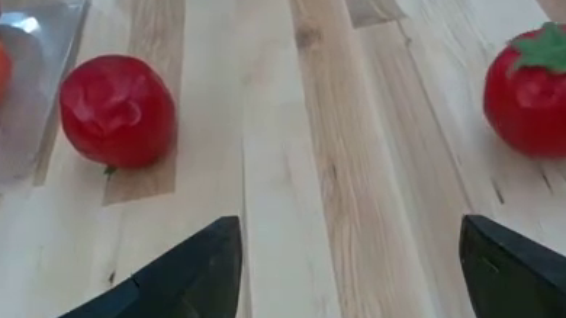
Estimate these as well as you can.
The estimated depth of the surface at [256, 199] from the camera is 27.8 centimetres.
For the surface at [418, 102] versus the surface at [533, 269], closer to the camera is the surface at [533, 269].
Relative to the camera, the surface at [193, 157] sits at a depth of 30.8 centimetres.
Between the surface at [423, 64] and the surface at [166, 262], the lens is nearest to the surface at [166, 262].
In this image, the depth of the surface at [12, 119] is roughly 36.9 centimetres.
